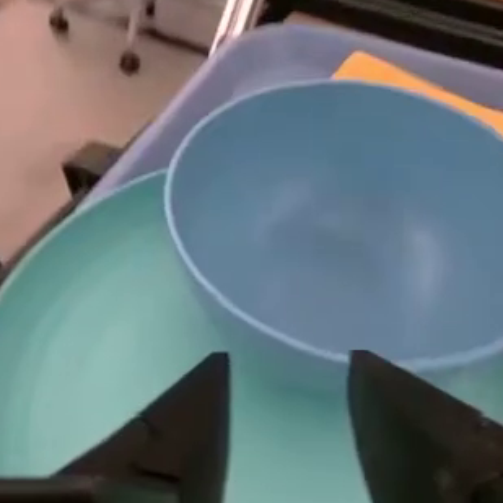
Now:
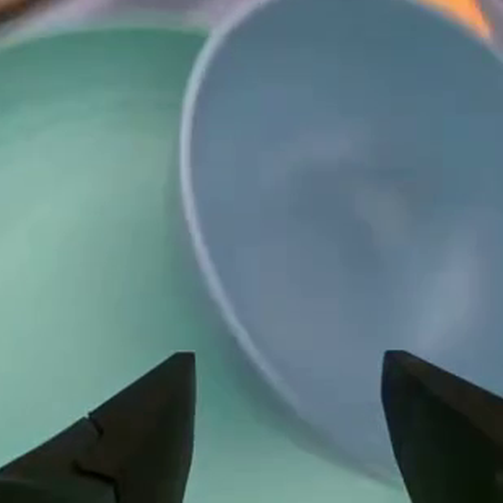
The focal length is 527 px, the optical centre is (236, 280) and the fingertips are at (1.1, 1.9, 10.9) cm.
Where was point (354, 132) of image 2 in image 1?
[306, 183]
